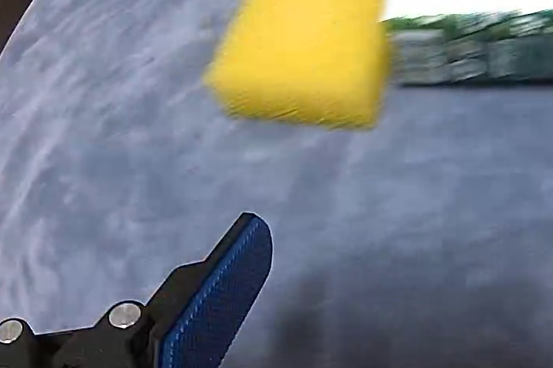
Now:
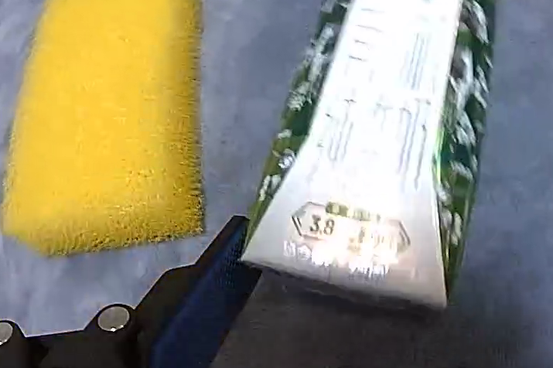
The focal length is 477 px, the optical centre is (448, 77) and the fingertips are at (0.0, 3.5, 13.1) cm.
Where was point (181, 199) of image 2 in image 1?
[366, 101]
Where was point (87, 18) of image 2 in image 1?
out of view
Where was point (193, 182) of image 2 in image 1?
[378, 94]
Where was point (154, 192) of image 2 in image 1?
[345, 91]
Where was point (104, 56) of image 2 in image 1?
out of view
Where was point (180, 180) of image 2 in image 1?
[374, 87]
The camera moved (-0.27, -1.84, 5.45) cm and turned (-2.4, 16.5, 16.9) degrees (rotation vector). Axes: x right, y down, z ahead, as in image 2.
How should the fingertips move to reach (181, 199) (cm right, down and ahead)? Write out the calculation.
In image 1: (366, 101)
Lens distortion: too large to triangulate
Depth by eye ≈ 12.4 cm
Right of the camera ≈ -8.0 cm
Down from the camera ≈ 3.7 cm
Offset = (right, down, depth) - fingertips = (-8.0, 3.7, 12.4) - (0.0, 3.5, 13.1) = (-8.0, 0.2, -0.7) cm
Between the fingers? no
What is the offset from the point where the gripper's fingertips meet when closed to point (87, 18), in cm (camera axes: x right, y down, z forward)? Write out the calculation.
In image 1: out of view, so can't triangulate
Depth by eye ≈ 14.8 cm
Right of the camera ≈ -14.3 cm
Down from the camera ≈ -2.3 cm
Offset = (right, down, depth) - fingertips = (-14.3, -2.3, 14.8) - (0.0, 3.5, 13.1) = (-14.3, -5.8, 1.7) cm
Between the fingers? no
